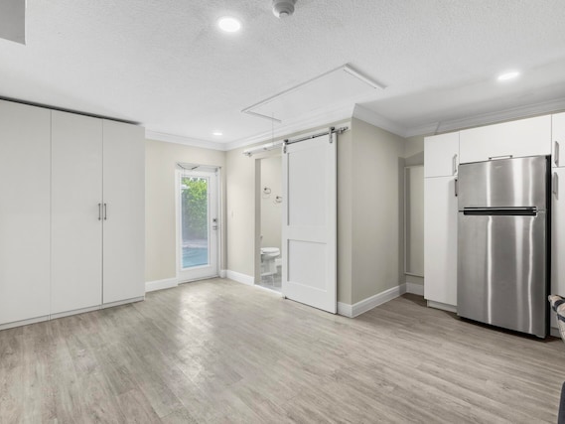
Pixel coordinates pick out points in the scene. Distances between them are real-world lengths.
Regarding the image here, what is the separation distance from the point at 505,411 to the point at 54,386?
312cm

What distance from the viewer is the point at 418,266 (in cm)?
450

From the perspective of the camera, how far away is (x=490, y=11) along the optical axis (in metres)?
1.80

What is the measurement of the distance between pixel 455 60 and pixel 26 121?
4.35 metres

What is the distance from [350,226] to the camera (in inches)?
139

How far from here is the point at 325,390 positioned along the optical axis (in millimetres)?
2109

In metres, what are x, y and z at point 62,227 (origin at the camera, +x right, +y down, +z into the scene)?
(-2.64, 0.19, 3.47)

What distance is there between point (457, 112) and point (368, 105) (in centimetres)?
117

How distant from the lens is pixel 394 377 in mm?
2274

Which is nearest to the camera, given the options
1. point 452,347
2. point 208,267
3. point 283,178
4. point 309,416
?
point 309,416

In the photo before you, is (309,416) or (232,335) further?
(232,335)

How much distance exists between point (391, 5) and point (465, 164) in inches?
91.7

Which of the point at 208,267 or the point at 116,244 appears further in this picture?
the point at 208,267

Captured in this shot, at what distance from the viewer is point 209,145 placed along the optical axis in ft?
17.5

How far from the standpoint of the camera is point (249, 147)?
16.6 ft

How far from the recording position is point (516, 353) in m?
2.65

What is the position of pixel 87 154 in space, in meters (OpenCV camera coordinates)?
(-2.44, -0.72, 3.65)

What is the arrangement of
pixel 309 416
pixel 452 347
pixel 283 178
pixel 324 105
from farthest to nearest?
pixel 283 178 → pixel 324 105 → pixel 452 347 → pixel 309 416

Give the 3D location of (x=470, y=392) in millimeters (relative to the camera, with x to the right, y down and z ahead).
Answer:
(1330, 1281, 2090)

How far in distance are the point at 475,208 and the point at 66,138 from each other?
486 centimetres

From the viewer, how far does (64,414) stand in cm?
185

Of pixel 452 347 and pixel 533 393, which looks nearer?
pixel 533 393

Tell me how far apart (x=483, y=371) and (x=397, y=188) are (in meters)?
2.61
